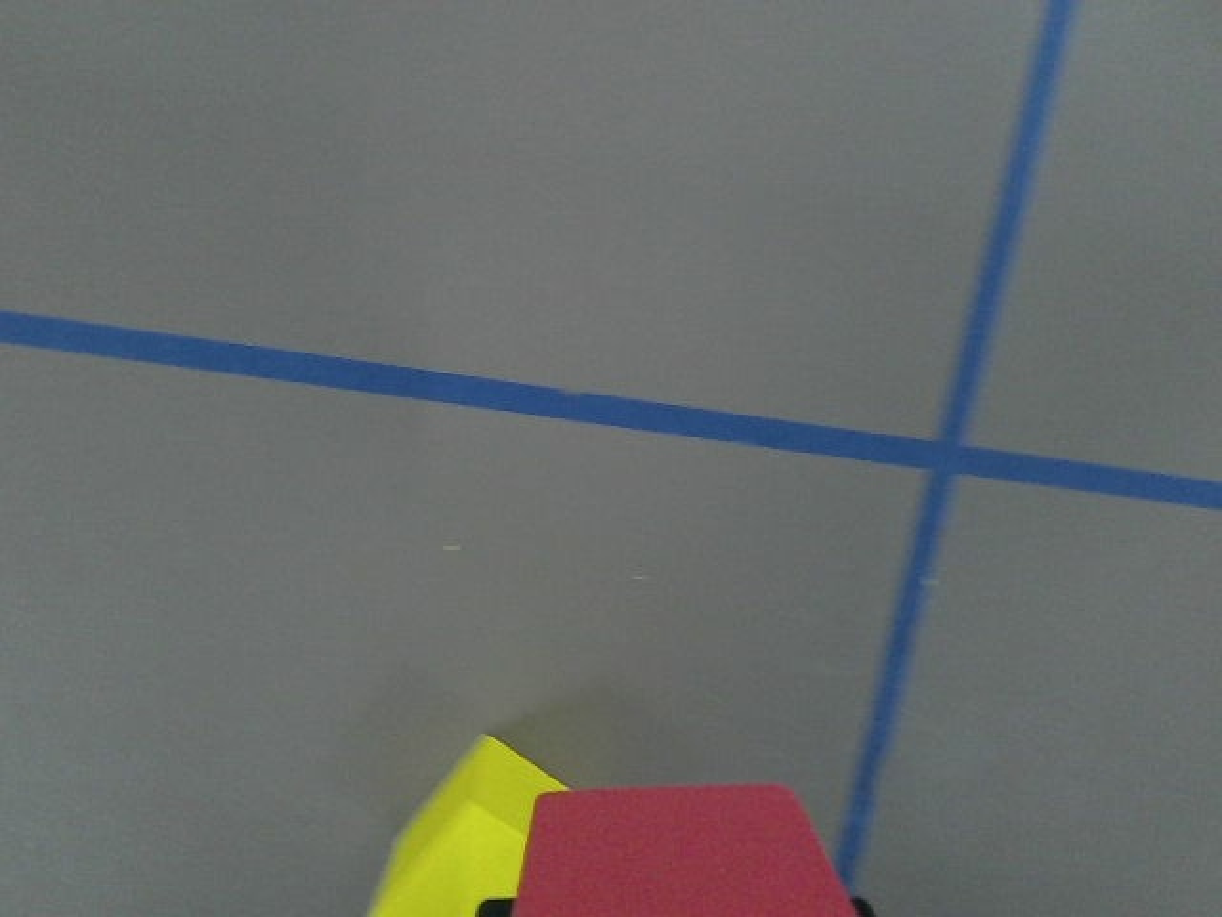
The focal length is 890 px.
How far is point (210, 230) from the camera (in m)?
0.248
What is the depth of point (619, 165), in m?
0.253
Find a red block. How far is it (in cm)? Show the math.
Position in the image: (669, 851)
Edge pixels: (527, 851), (821, 851)
Apparent size = 821 − 527 = 294 px
Physical size ≈ 4.7 cm
Depth = focal length × physical size ÷ apparent size = 890 × 4.7 ÷ 294 = 14.2 cm
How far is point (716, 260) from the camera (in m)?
0.259
